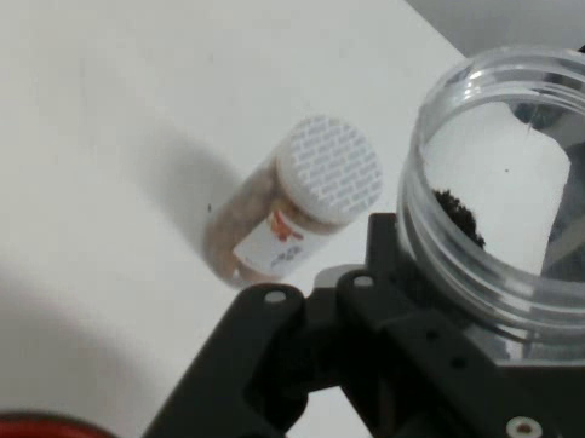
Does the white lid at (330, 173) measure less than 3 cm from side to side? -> No
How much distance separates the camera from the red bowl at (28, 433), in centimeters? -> Roughly 31.8 cm
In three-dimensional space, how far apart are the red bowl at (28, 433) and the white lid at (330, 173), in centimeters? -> Roughly 19.2 cm
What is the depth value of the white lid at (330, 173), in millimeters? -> Roughly 417 mm
